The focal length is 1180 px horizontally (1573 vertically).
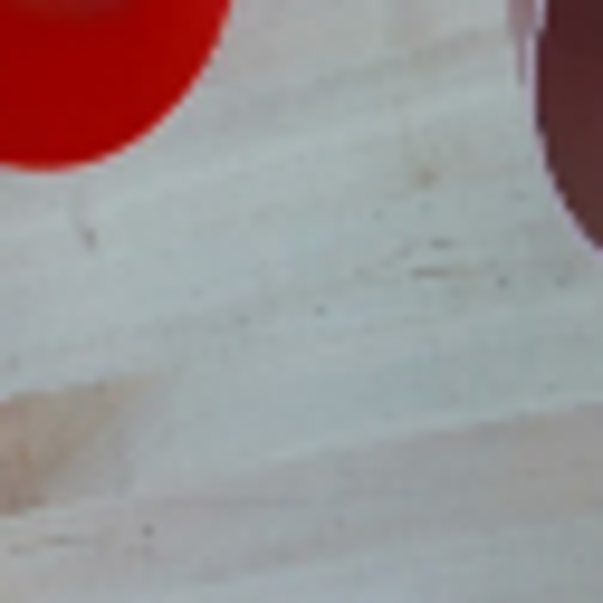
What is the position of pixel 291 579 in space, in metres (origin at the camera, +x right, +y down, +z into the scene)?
(-0.003, 0.073, 0.427)

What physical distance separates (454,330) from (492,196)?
0.038 meters

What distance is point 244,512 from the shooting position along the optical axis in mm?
417

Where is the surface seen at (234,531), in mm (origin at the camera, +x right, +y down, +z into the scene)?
(-23, 60, 420)

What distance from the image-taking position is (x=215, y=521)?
0.419 metres

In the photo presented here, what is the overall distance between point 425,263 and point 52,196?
119 mm

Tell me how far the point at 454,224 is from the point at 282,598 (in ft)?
0.412

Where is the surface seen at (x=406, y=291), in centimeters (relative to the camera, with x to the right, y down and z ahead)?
(3.4, -0.2, 38.3)

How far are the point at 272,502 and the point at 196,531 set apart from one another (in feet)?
0.093

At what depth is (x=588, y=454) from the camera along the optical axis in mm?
404

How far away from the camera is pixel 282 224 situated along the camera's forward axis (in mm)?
375

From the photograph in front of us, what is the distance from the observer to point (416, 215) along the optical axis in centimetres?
37.2

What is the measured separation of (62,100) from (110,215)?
39mm

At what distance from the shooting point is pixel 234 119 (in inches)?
14.26

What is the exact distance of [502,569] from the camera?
42.3 cm

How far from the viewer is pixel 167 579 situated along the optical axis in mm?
429

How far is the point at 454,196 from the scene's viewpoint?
0.370m

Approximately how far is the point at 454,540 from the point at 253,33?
0.156 m
